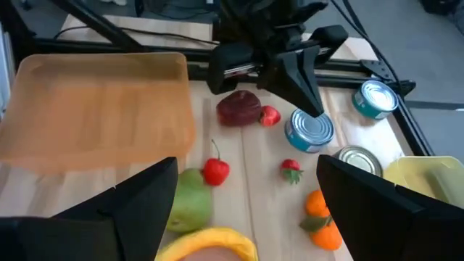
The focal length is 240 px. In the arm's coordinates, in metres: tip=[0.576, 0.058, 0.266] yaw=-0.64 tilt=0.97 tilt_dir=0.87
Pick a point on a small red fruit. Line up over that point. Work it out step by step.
Small red fruit: pixel (216, 169)
Going straight down, the gripper lands at: (222, 248)
Offset right in the picture ≈ -0.013 m
Offset up in the picture ≈ 0.109 m
Picture right, in the arm's axes = (cos(yaw), sin(yaw)) = (cos(-0.64), sin(-0.64)) = (0.802, -0.597)
Picture up, in the arm's axes = (-sin(yaw), cos(yaw)) = (0.597, 0.802)
Move = offset right × picture right + offset up × picture up = -0.013 × (0.802, -0.597) + 0.109 × (0.597, 0.802) = (0.055, 0.095) m
New position = tip + move = (0.576, 0.058) + (0.055, 0.095) = (0.631, 0.153) m
Length of the move = √(0.055² + 0.095²) = 0.110 m
Lined up before the move (within 0.02 m)? 0.110 ≥ 0.02, so no
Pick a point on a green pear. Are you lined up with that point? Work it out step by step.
Green pear: pixel (192, 205)
Going straight down, the gripper lands at: (222, 248)
Offset right in the picture ≈ -0.041 m
Offset up in the picture ≈ 0.042 m
Picture right, in the arm's axes = (cos(yaw), sin(yaw)) = (cos(-0.64), sin(-0.64)) = (0.802, -0.597)
Picture up, in the arm's axes = (-sin(yaw), cos(yaw)) = (0.597, 0.802)
Move = offset right × picture right + offset up × picture up = -0.041 × (0.802, -0.597) + 0.042 × (0.597, 0.802) = (-0.008, 0.058) m
New position = tip + move = (0.576, 0.058) + (-0.008, 0.058) = (0.568, 0.116) m
Length of the move = √((-0.008)² + 0.058²) = 0.059 m
Lined up (within 0.02 m)? 0.059 ≥ 0.02, so no
